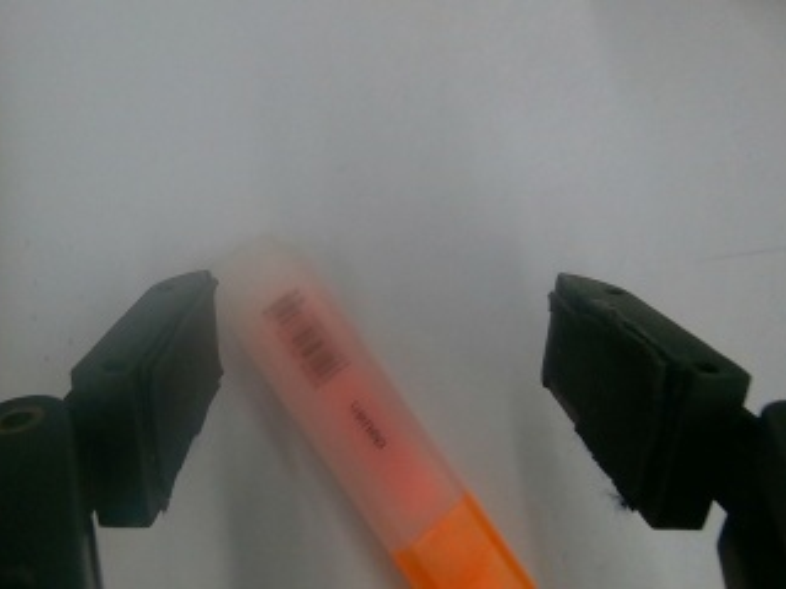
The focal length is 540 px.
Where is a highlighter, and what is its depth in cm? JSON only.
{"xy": [335, 391], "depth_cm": 13.2}
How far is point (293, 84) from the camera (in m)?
0.16
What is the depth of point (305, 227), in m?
0.15
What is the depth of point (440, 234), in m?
0.16
